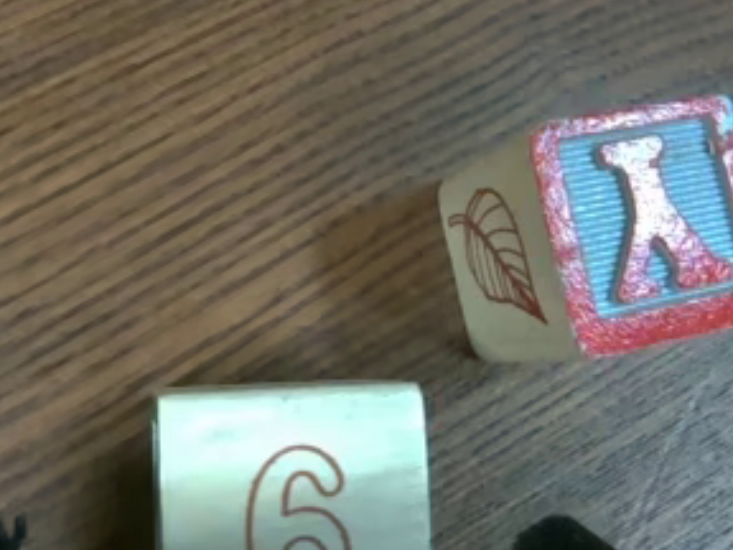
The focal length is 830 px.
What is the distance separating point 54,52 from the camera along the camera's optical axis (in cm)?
11.9

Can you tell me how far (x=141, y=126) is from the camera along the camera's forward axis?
0.398 ft

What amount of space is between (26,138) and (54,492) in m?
0.051

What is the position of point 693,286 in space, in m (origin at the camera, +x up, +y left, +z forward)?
(-0.001, -0.040, 0.107)

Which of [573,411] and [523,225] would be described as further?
[573,411]

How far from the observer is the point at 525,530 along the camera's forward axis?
0.424ft

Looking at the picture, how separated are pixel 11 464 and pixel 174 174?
1.88 inches

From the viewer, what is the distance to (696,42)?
0.491ft

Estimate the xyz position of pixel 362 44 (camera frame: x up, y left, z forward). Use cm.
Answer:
(3.7, 0.1, 13.3)

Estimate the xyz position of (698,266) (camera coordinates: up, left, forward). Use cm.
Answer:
(0.1, -4.1, 10.8)

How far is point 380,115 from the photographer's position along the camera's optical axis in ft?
0.433

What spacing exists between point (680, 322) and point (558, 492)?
39 millimetres

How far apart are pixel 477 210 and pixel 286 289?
1.19 inches

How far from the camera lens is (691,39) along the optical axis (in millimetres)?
149

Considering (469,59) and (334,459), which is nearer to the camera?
(334,459)

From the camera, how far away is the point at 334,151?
0.129 meters

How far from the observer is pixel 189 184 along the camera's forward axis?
0.122m

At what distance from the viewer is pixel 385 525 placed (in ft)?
0.307

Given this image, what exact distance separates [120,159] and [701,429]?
0.102 m

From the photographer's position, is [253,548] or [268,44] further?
[268,44]

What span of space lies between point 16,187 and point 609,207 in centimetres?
8.1
